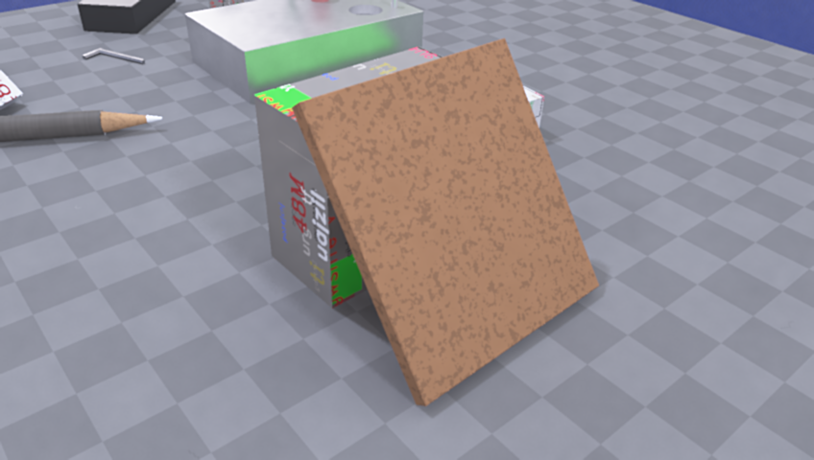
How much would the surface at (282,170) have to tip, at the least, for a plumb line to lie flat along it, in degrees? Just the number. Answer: 0
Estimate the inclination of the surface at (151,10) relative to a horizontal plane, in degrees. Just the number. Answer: 90
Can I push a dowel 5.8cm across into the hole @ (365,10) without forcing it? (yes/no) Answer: no
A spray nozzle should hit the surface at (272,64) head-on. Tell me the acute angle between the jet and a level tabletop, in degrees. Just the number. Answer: 0
